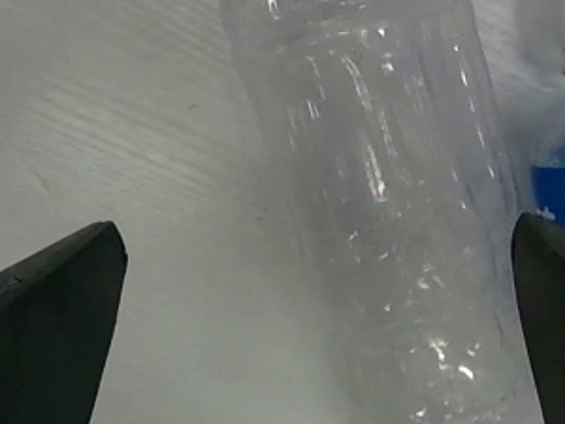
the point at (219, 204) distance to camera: 238 millimetres.
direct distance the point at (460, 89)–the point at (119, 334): 136 millimetres.
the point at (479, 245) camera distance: 231 millimetres.
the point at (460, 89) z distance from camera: 218 millimetres.
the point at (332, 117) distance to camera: 225 millimetres.
